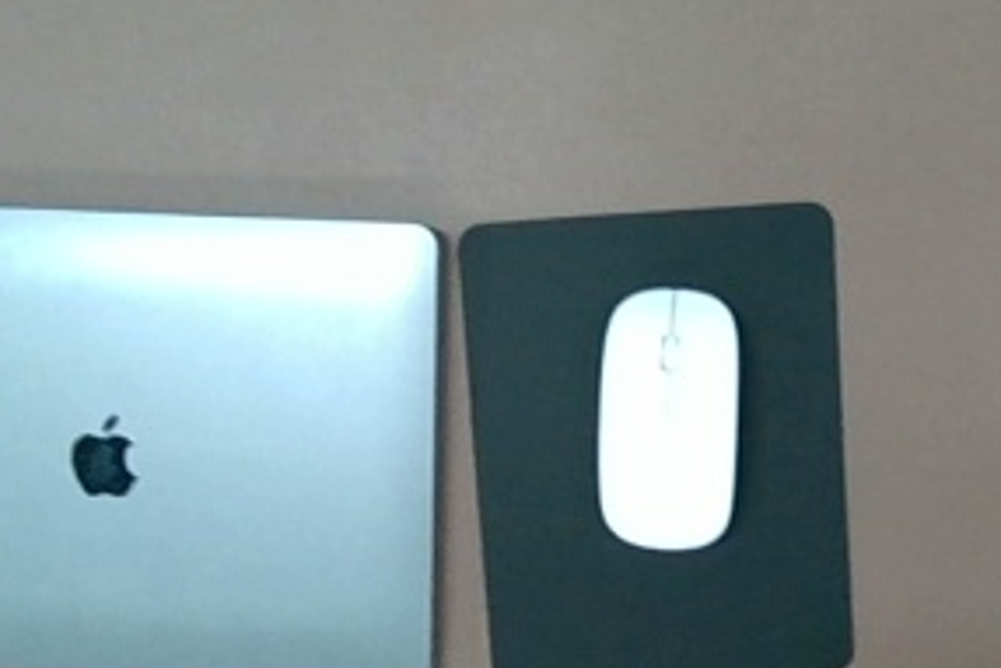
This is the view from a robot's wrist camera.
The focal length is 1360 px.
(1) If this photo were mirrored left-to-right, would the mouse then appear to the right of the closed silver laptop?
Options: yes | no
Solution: no
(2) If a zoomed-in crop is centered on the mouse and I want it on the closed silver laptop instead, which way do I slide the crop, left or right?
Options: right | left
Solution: left
